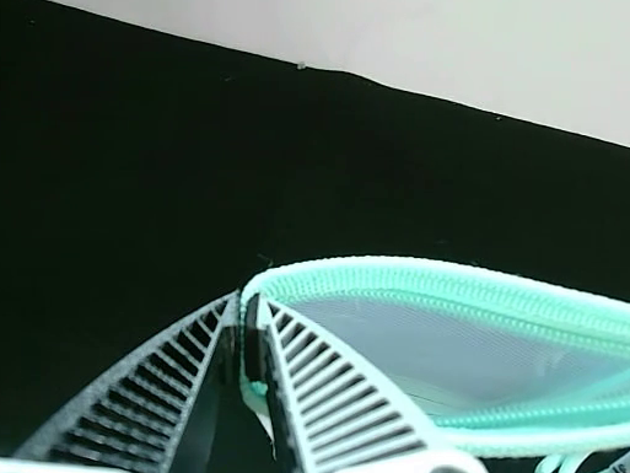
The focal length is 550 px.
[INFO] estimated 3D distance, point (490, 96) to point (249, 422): 359 mm
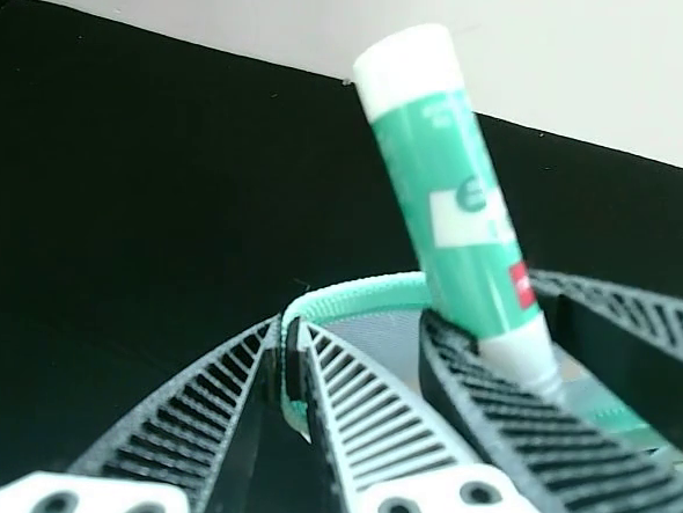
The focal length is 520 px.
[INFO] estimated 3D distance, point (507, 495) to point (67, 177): 419 mm
